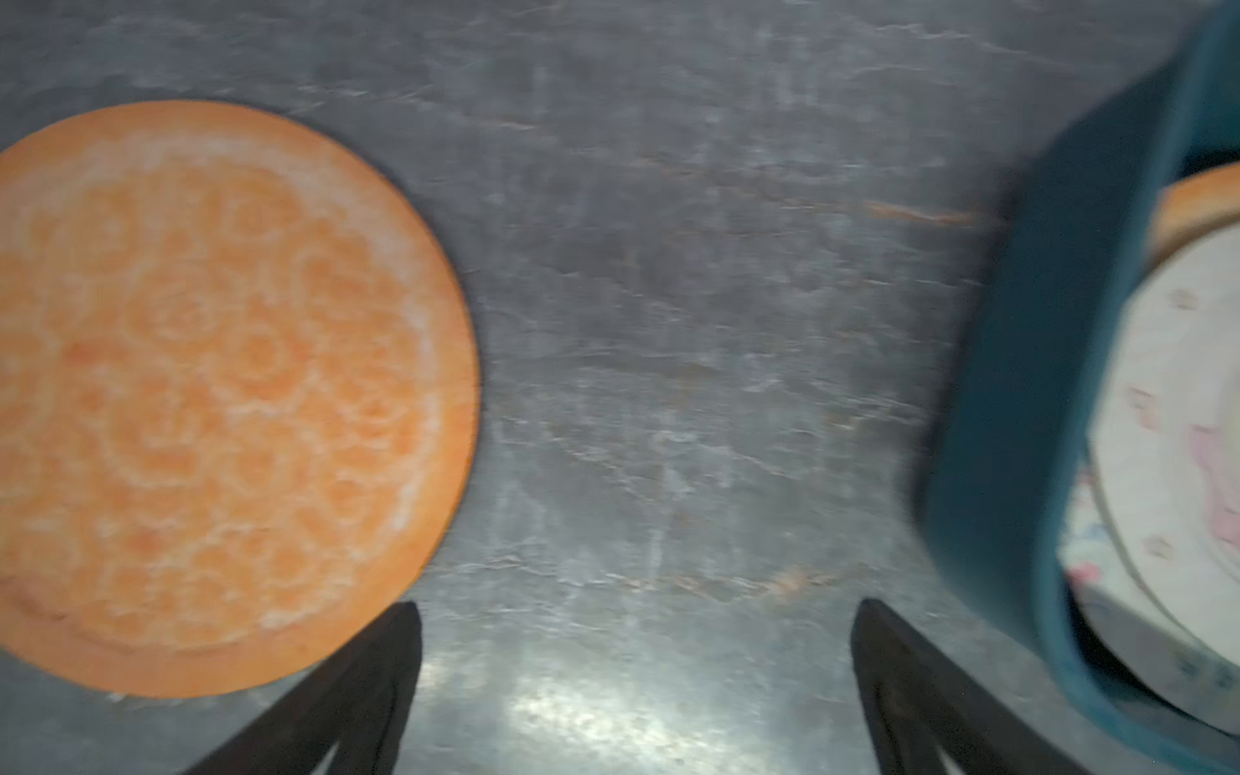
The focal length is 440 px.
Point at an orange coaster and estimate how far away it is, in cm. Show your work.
Location: (239, 356)
Endpoints: (239, 106), (239, 688)
Span in pixels = 688 - 106 = 582 px
True span ≈ 22.0 cm
Distance = focal length * true span / span in pixels = 440 * 22.0 / 582 = 16.6 cm
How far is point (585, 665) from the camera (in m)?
0.192
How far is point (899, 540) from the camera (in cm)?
20.5
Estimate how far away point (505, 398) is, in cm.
19.2
